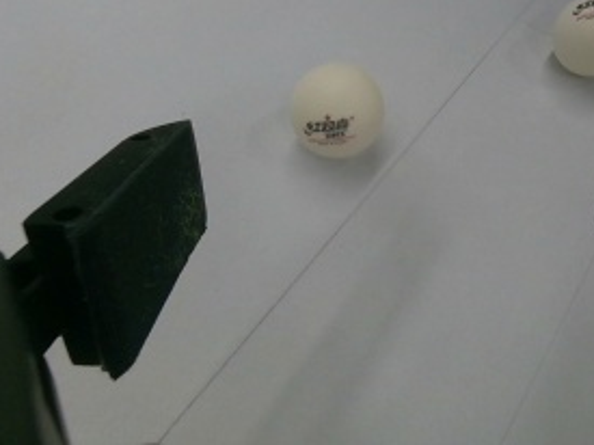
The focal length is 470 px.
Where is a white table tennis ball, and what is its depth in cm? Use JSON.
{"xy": [338, 104], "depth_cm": 18.1}
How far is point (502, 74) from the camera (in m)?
0.243
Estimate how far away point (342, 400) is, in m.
0.158
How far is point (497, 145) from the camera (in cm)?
21.8
